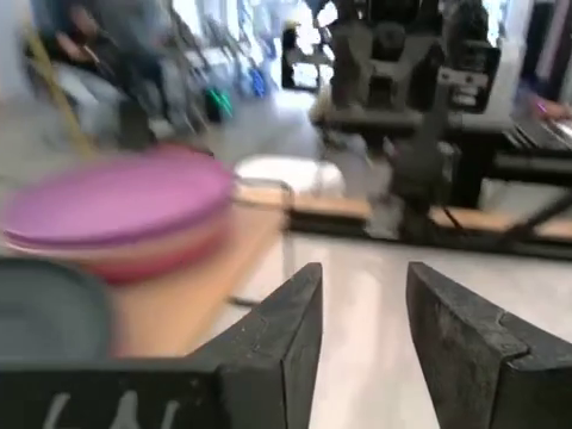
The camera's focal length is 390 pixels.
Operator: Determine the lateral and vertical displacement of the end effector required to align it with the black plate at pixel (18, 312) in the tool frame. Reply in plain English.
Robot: For the TCP to aim directly at the black plate at pixel (18, 312), the required in-plane correction is 23.1 cm to the left and 10.0 cm down.
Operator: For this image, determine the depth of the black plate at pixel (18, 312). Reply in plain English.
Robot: The distance between the lens and the black plate at pixel (18, 312) is 26.9 cm.
